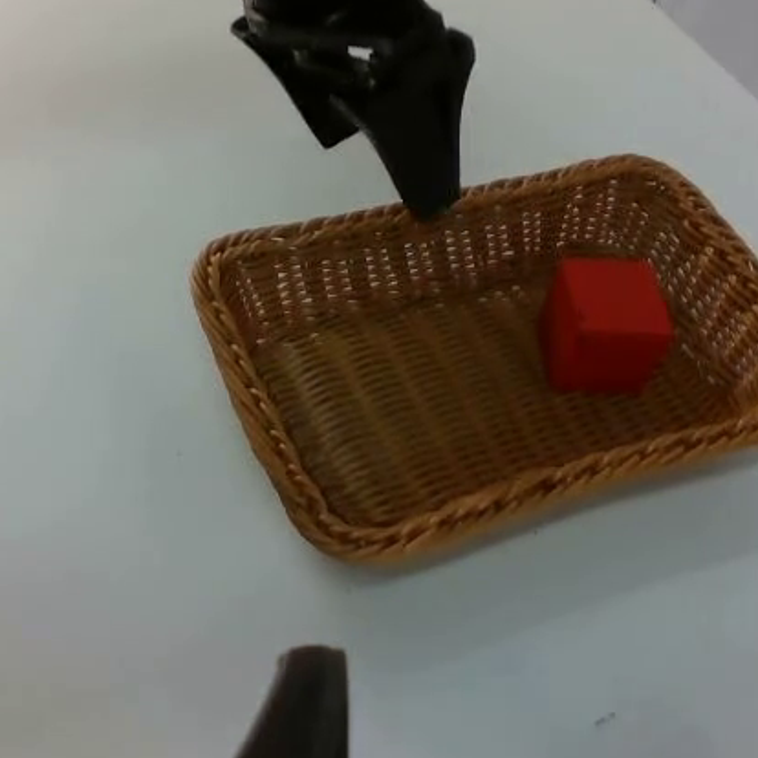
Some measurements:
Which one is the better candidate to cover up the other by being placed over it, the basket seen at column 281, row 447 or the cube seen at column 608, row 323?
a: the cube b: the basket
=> b
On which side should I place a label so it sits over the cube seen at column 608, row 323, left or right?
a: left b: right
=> b
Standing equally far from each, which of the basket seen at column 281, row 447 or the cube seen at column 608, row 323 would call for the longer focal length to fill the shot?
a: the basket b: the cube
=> b
